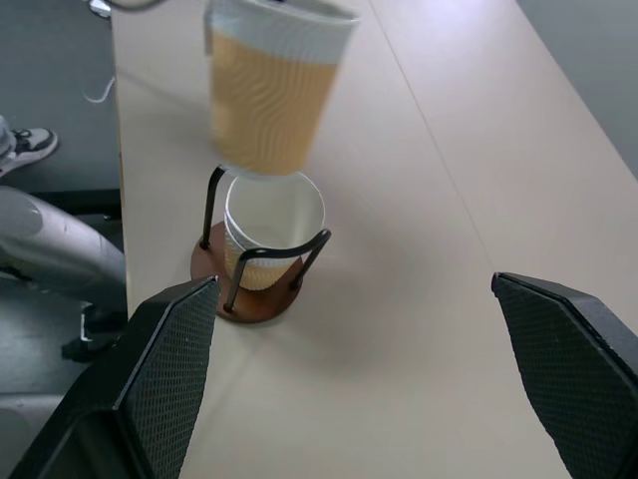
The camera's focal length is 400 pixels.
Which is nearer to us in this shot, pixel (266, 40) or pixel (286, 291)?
pixel (266, 40)
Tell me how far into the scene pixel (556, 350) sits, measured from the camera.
78 mm
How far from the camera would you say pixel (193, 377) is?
84 mm
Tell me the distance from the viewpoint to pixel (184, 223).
376 mm
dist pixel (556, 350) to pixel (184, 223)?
347 mm
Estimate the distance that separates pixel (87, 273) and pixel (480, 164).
569 mm
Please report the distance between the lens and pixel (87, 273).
542 mm
